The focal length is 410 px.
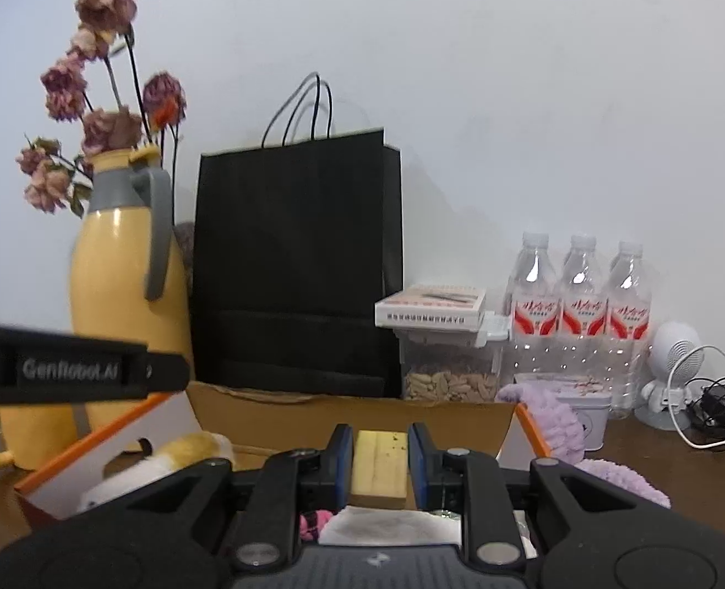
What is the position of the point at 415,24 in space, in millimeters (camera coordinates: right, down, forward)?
(69, -387, 488)

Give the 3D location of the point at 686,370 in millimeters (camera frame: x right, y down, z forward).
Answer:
(399, 83, 383)

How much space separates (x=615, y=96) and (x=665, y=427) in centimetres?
44.0

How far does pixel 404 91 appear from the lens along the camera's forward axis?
1.662 feet

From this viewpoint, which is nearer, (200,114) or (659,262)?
(659,262)

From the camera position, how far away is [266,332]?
474mm

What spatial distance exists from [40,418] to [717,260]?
0.845 meters

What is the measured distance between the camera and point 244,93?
22.30 inches

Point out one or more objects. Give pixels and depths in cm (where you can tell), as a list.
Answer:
- pale yellow wooden block [380, 468]: 11.1 cm
- white cloth [391, 526]

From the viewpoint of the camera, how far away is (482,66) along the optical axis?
47.3 cm

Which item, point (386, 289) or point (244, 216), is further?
point (244, 216)

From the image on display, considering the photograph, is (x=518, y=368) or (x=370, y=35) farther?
(x=370, y=35)

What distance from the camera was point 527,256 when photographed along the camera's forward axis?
1.538ft

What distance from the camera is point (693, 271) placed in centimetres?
42.5

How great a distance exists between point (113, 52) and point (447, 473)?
0.498 meters

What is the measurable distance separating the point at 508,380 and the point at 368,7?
0.552 metres

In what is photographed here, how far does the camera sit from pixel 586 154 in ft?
1.484

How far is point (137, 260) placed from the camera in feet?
1.165
